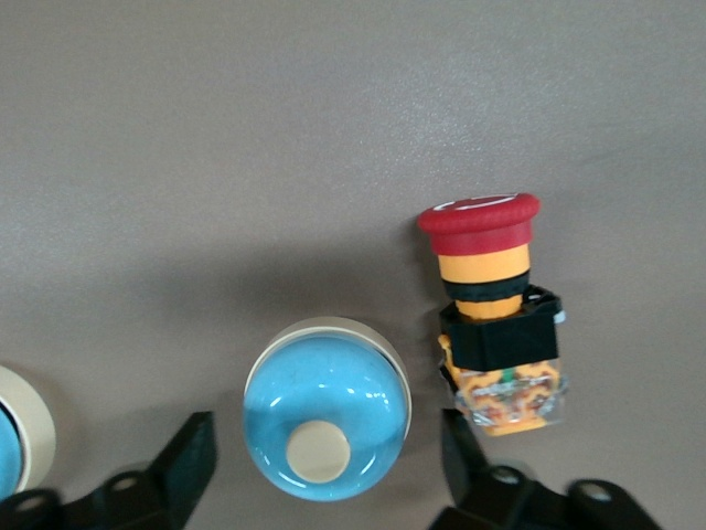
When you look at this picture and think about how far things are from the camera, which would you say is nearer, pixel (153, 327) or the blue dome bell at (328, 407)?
The blue dome bell at (328, 407).
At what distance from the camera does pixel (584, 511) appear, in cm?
Around 9.3 cm.
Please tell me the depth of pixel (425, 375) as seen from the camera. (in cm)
Around 16.6 cm.
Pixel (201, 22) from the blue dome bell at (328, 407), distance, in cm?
Around 14.0 cm.
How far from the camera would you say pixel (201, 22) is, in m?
Around 0.151 m.
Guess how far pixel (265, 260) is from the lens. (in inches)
Around 6.4 in.
